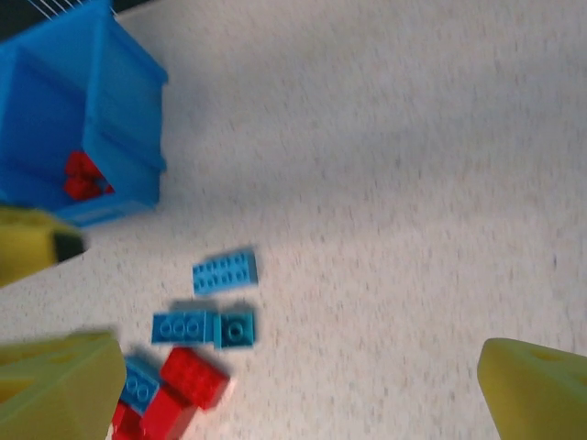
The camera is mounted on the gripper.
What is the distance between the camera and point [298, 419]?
Around 31.2 centimeters
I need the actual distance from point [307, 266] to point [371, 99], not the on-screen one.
Around 18.7 centimeters
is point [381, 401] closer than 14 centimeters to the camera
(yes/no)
No
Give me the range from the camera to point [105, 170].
Around 35.7 centimeters
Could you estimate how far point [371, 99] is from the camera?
Around 37.7 centimeters
